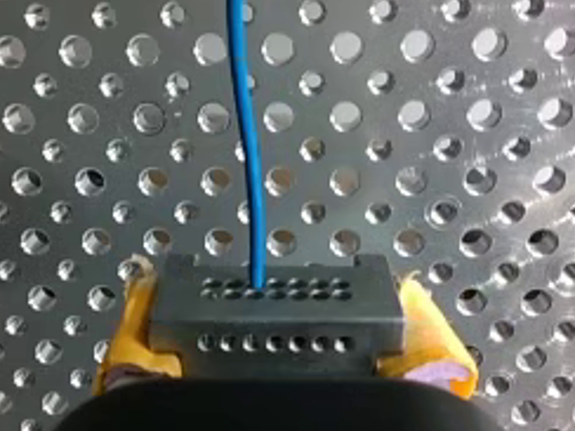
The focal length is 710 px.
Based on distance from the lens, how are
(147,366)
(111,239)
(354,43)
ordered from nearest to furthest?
(147,366), (354,43), (111,239)

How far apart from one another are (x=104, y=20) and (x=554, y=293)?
0.533 feet

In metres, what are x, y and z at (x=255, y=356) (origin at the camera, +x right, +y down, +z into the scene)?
(-0.005, 0.022, 0.113)

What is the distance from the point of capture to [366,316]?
0.112 metres

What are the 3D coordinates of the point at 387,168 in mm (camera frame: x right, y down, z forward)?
(31, -14, 217)

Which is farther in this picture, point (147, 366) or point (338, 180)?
point (338, 180)

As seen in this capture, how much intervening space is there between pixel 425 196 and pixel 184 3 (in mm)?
92

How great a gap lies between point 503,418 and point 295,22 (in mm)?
148

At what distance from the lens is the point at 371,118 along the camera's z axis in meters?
0.212

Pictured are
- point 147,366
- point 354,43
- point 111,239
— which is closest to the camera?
point 147,366

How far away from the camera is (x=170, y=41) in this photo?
207mm

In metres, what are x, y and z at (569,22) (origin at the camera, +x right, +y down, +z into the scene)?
(0.079, -0.054, 0.202)

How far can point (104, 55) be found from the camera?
0.209 metres

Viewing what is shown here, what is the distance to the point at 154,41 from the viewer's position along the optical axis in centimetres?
20.7

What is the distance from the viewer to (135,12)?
205 millimetres

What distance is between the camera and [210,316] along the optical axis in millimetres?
112

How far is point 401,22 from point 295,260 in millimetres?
80

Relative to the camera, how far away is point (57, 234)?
8.95 inches

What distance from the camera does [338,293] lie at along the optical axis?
118mm

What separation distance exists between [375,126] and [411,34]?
0.028 m

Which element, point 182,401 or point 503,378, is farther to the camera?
point 503,378

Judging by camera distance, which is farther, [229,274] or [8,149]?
[8,149]
